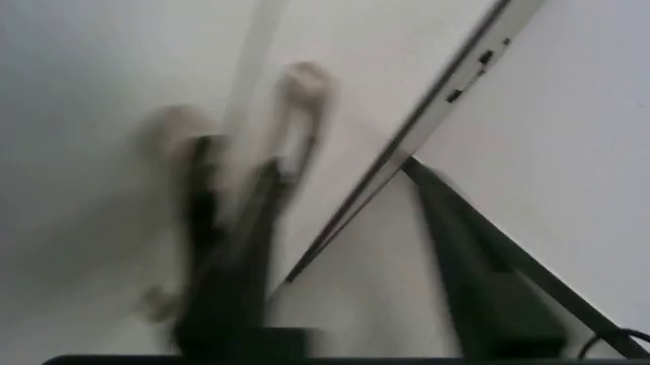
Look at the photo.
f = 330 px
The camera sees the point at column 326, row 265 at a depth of 772 mm.
